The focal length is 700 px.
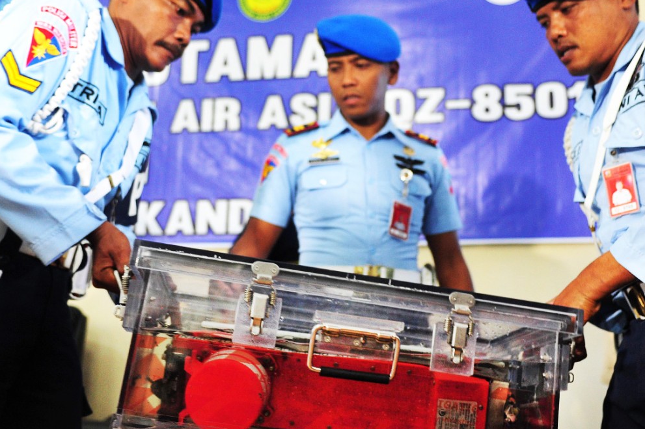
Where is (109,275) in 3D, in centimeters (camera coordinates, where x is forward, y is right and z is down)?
(143, -43, 12)

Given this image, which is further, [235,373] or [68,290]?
[68,290]

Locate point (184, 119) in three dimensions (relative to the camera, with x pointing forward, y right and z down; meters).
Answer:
(3.03, -0.59, -0.41)

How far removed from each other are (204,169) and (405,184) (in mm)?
900

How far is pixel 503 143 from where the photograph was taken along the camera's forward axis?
9.13 ft

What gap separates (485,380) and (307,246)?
1.44 m

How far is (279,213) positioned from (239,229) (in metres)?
0.33

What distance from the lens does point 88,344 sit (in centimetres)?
313

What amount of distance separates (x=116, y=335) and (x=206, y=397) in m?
2.21

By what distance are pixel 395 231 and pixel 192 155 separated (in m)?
1.00

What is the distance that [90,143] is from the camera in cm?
164

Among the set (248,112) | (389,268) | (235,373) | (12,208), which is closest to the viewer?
(235,373)

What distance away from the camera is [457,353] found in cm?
116

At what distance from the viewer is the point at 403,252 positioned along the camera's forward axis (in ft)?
8.29

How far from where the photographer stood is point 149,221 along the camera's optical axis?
9.77 feet

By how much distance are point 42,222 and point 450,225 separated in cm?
164

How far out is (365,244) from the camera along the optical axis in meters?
2.50

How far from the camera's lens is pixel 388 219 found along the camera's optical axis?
253 cm

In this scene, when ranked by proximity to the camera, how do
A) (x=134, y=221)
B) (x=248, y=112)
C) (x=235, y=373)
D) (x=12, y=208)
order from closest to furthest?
(x=235, y=373) → (x=12, y=208) → (x=134, y=221) → (x=248, y=112)

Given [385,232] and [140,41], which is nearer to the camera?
[140,41]

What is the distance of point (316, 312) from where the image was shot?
1166mm

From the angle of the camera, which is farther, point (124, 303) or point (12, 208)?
point (12, 208)

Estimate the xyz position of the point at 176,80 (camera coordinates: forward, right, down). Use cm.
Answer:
(306, -64, -58)
